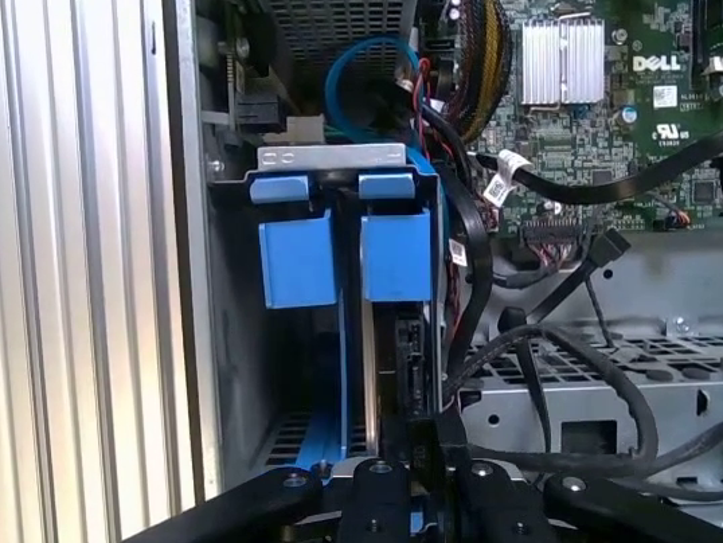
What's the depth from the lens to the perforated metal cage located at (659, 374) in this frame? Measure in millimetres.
231 mm.
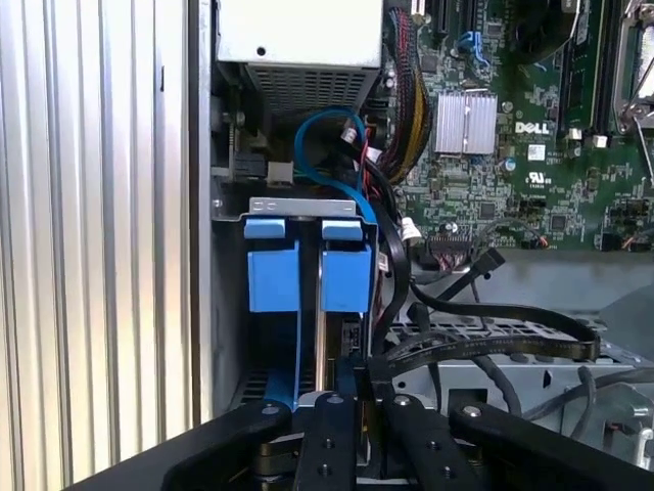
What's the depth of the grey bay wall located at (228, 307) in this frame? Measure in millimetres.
204 mm.
